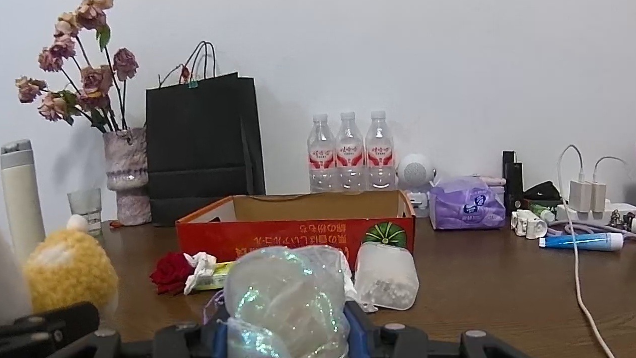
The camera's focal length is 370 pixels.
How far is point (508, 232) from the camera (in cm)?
56.8
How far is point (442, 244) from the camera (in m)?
0.55
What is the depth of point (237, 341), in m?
0.11
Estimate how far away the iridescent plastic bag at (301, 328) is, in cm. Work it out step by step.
Physical span ≈ 3.9 cm
Edges: (228, 330), (347, 327)
Span in pixels = √((347 − 228)² + (330 − 327)²) = 119 px
Distance from the camera = focal length × physical span ÷ span in pixels = 370 × 3.9 ÷ 119 = 12.1 cm
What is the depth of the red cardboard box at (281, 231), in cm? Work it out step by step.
Physical span ≈ 31.5 cm
Edges: (177, 235), (414, 227)
Span in pixels = √((414 − 177)² + (235 − 227)²) = 237 px
Distance from the camera = focal length × physical span ÷ span in pixels = 370 × 31.5 ÷ 237 = 49.2 cm
